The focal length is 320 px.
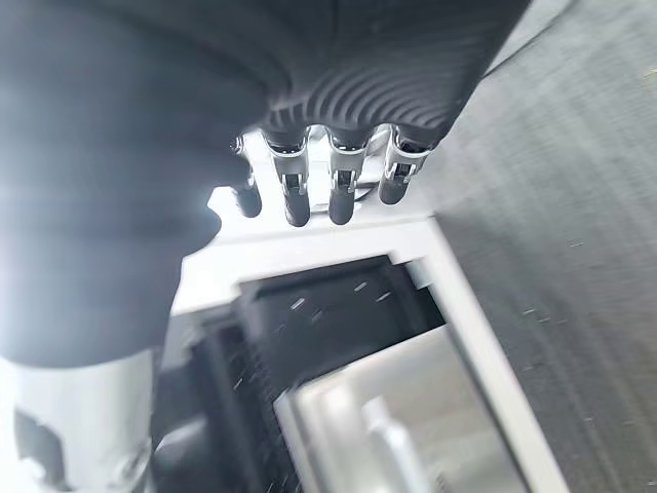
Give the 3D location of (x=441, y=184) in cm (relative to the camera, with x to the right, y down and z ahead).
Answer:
(31.9, -20.0, 79.7)

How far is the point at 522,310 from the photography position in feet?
2.28

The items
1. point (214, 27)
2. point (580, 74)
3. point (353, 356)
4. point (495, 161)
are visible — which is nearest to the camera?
point (214, 27)

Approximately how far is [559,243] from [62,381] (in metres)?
0.76

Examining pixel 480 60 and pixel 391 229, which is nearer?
pixel 480 60

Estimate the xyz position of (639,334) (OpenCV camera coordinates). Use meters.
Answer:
(0.555, 0.117, 0.541)

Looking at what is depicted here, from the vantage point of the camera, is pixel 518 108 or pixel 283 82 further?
pixel 518 108

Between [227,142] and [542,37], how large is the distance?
2.569 ft

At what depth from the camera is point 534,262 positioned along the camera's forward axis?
2.158ft

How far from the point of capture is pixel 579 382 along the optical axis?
0.63 meters

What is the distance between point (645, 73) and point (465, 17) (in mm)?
693

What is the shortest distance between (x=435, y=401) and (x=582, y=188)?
1.670 ft

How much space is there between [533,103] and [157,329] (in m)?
0.78

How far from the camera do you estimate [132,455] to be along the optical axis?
0.07 meters

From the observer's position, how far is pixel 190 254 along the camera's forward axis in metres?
0.07

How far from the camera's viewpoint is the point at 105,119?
45 mm

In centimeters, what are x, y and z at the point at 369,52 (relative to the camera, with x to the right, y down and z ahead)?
(1.1, -4.0, 6.1)

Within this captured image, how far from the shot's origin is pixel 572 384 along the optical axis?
0.64 metres

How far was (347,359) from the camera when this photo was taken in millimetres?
334

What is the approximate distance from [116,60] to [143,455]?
74mm

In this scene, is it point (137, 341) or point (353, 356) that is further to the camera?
point (353, 356)

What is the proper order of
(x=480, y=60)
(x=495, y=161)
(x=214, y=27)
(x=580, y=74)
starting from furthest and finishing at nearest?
(x=495, y=161) > (x=580, y=74) > (x=480, y=60) > (x=214, y=27)

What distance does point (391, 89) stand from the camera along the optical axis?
2.84 inches
